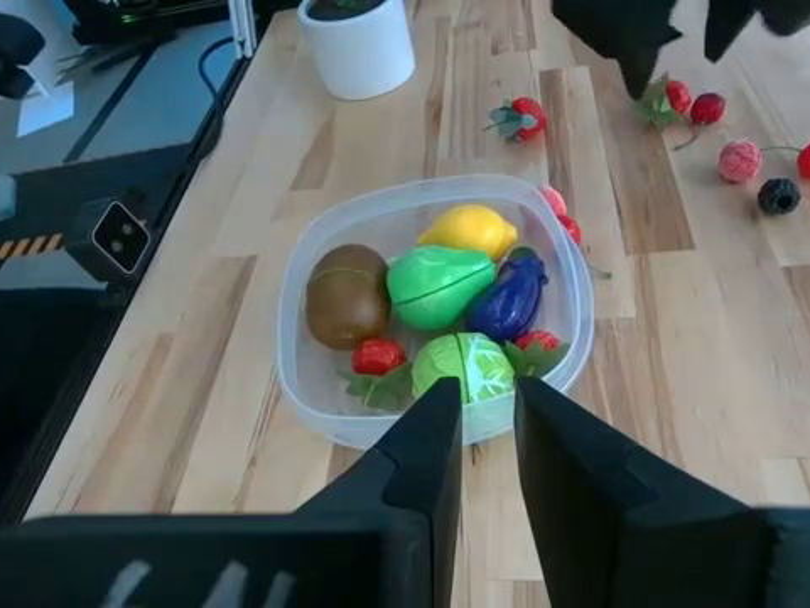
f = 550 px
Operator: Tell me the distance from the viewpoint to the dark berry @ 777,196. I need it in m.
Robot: 0.341 metres.
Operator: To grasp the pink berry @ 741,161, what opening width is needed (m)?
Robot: 0.027 metres.
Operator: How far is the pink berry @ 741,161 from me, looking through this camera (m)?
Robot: 0.365 metres.
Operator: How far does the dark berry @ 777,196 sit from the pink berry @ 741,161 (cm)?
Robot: 3.8 centimetres.
